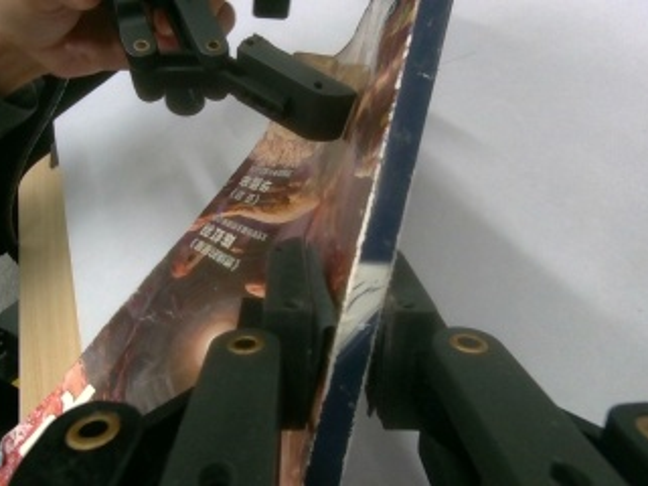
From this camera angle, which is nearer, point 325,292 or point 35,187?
point 325,292

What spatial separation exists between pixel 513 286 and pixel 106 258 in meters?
0.217

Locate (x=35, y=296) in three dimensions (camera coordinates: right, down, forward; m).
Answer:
(-0.205, 0.038, 0.295)

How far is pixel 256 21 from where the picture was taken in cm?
35.4

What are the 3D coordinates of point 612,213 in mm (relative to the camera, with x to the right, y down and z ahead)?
(95, -10, 154)

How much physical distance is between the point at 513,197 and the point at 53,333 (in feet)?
0.889

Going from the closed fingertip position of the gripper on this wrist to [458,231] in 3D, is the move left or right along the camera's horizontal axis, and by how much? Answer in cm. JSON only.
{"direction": "right", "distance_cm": 5.1}

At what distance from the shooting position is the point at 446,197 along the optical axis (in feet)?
0.594

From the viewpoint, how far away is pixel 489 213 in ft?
0.558

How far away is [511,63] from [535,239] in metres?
0.100

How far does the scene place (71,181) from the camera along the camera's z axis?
0.324 m

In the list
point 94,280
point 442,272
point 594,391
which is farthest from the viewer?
point 94,280

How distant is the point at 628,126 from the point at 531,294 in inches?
3.04

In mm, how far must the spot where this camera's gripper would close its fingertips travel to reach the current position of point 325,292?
27

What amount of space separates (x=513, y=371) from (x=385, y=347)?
1.9 cm

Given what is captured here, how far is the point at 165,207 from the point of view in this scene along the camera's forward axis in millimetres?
259

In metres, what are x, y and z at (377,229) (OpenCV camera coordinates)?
(0.009, -0.002, 0.072)

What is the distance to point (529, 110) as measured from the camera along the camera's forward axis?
0.625ft

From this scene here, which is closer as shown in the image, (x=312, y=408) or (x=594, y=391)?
(x=312, y=408)

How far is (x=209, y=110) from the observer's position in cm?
30.5

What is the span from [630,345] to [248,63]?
0.141m

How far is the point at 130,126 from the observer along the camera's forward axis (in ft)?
1.100

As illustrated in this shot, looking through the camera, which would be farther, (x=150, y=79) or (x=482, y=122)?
(x=482, y=122)

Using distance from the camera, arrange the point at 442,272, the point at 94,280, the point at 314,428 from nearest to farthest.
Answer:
the point at 314,428 → the point at 442,272 → the point at 94,280

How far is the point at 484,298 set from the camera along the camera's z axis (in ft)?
0.500

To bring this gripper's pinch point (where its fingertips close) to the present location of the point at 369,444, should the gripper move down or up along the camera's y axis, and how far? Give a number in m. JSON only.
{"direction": "down", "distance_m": 0.057}

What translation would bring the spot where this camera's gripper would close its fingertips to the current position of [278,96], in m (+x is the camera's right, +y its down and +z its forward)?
(-0.015, -0.054, 0.028)
